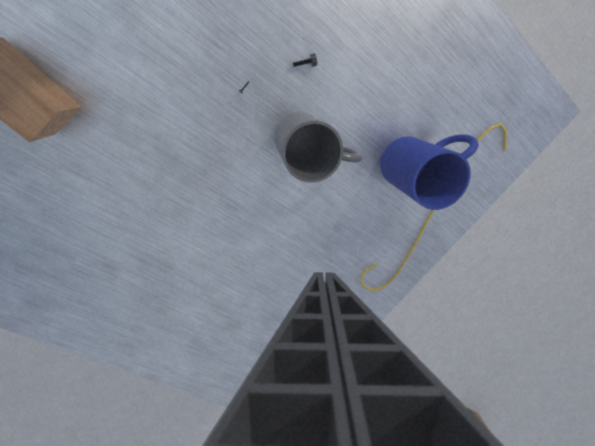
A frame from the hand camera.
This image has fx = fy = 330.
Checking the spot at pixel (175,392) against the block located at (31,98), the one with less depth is the block located at (31,98).
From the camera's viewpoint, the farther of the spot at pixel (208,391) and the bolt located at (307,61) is the spot at pixel (208,391).
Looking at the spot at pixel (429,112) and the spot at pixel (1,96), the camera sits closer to the spot at pixel (1,96).
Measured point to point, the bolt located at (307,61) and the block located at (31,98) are 29cm apart.
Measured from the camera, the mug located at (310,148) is 44cm away.
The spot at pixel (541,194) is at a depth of 159cm.
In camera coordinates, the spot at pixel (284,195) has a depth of 47cm.
